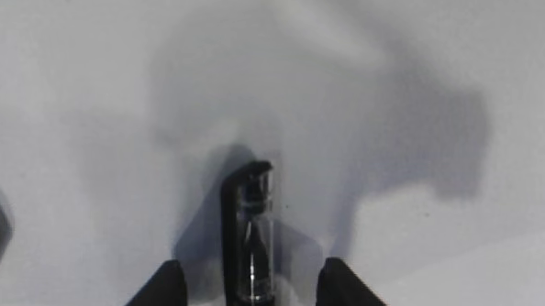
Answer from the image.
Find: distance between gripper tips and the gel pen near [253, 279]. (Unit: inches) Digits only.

0.3

